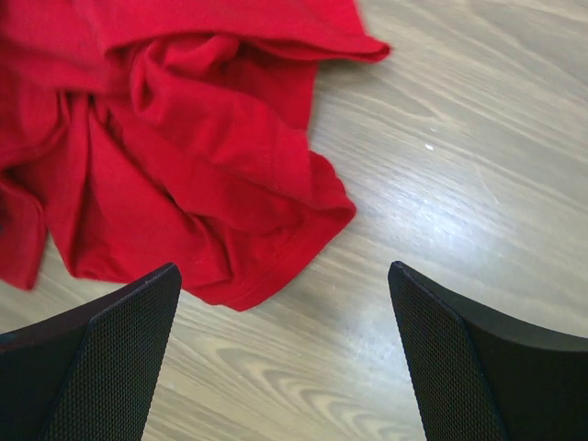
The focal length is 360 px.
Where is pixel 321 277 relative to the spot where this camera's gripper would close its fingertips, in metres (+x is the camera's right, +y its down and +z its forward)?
(0.023, 0.018, 0.097)

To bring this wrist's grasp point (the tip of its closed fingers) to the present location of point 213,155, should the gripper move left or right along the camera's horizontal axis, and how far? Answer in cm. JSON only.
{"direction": "left", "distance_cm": 3.2}

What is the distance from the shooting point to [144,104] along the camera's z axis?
15.8 cm

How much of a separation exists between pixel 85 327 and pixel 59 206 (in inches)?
7.56

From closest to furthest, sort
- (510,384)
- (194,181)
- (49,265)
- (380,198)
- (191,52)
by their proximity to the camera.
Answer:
(510,384) < (191,52) < (194,181) < (380,198) < (49,265)

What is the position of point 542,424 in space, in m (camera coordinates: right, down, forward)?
(0.042, 0.034, 0.061)

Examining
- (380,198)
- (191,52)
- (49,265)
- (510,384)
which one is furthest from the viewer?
(49,265)

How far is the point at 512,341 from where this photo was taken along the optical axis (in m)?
0.07

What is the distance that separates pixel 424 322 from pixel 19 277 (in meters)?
0.28

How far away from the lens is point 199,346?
10.14 inches

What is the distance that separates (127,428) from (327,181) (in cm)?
14.8

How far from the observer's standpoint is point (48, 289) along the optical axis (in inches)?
10.40

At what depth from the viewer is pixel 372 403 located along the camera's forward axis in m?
0.25

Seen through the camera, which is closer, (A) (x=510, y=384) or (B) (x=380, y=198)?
(A) (x=510, y=384)

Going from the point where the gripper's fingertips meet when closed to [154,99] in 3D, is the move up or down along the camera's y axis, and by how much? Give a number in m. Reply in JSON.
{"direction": "up", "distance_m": 0.073}

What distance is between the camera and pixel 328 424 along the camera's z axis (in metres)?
0.25

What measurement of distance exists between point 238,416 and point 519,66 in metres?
0.30

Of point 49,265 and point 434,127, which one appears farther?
point 49,265

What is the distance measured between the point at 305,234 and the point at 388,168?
7.0 centimetres

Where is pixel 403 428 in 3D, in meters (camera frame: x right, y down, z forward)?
(0.075, 0.144, 0.250)

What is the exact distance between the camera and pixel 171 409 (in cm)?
26.3

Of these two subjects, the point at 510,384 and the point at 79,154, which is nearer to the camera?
the point at 510,384

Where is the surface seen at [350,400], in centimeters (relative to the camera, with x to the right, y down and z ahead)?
(3.8, 12.4, 25.1)

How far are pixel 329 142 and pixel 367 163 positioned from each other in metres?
0.03

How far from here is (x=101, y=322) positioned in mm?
90

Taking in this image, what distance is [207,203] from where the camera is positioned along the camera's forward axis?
21.5cm

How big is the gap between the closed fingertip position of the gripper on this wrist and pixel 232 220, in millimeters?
79
